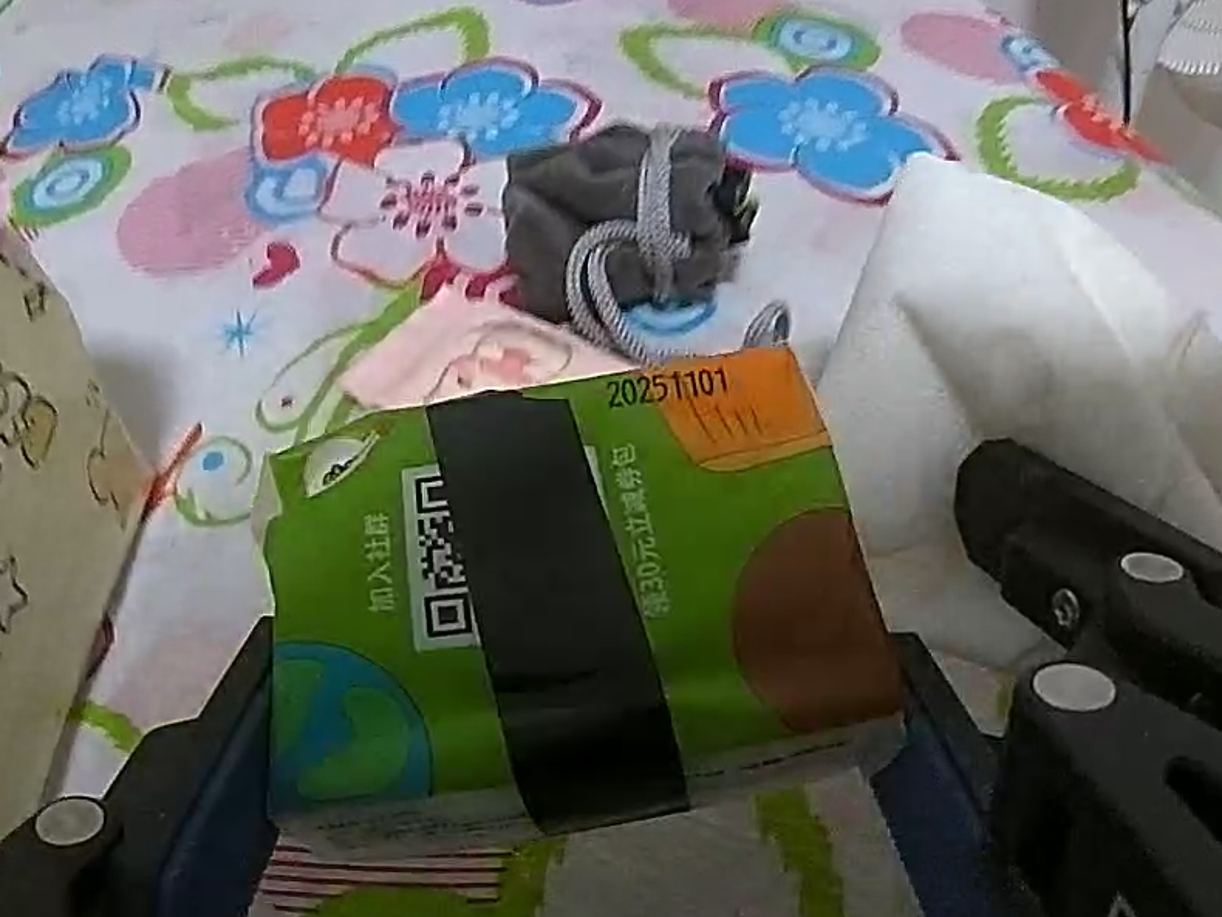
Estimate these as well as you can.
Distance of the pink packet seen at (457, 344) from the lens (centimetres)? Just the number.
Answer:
22
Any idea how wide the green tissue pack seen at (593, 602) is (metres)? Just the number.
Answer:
0.07
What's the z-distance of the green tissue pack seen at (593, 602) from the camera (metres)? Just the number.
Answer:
0.10
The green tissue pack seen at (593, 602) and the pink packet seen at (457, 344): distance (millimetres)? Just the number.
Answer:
126
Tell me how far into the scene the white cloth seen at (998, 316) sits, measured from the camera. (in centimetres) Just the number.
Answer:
12
